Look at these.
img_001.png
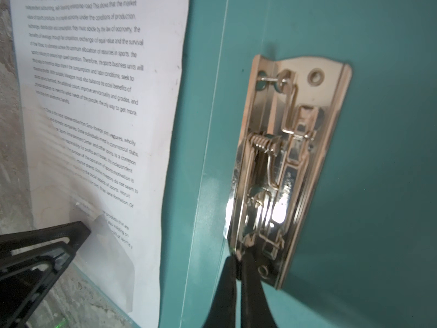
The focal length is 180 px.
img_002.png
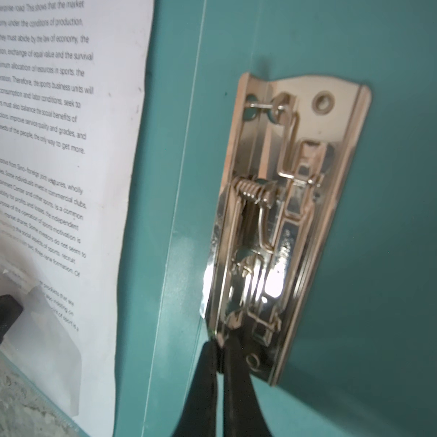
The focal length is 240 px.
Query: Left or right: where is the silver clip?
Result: Right.
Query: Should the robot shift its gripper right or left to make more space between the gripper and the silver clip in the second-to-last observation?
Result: Left.
